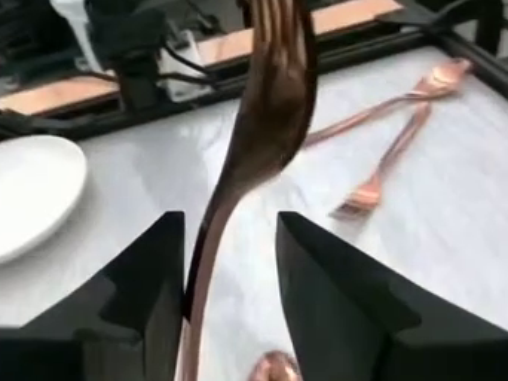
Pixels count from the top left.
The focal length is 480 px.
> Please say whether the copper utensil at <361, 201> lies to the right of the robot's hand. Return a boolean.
true
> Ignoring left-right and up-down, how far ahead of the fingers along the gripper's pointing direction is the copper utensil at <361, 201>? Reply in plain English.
Along the gripper's pointing direction, the copper utensil at <361, 201> lies ahead of the fingertips by 27.2 centimetres.
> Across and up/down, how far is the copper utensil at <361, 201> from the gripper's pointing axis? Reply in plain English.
The sideways and vertical offset from the gripper's axis to the copper utensil at <361, 201> is 13.9 centimetres right and 13.4 centimetres down.
